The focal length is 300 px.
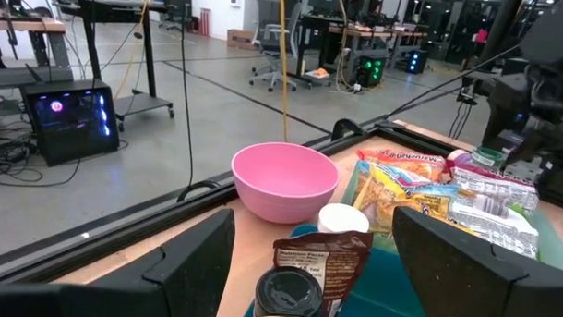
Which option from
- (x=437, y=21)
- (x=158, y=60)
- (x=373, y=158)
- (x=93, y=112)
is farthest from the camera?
(x=437, y=21)

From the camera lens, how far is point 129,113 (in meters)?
2.707

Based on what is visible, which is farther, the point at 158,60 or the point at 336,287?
the point at 158,60

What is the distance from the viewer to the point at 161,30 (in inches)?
256.22

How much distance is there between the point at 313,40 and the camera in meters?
4.991

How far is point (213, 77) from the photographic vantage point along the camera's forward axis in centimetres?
474.1

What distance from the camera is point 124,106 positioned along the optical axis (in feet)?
9.209

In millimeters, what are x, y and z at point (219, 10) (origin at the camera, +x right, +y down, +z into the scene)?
(-1381, -3272, 6688)

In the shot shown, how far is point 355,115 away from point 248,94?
144.7 cm

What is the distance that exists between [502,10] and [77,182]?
232.3cm

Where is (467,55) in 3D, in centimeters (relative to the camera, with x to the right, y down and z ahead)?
(356.7, -196.3, 569.7)

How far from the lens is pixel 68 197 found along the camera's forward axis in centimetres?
178.3

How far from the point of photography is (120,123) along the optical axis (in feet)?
8.920

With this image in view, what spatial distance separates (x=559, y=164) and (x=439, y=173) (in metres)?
0.342

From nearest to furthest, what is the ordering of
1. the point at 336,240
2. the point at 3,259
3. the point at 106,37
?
the point at 336,240 < the point at 3,259 < the point at 106,37

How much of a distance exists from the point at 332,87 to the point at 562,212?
15.129 feet

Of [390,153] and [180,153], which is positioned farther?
[180,153]

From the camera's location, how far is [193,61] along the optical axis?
5467mm

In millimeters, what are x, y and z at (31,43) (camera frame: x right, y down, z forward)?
(-1919, -879, 2314)

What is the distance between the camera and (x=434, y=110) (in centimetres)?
403.8

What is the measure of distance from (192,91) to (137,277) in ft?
13.508

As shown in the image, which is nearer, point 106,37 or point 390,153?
point 390,153

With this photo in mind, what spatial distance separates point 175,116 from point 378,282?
3.088m
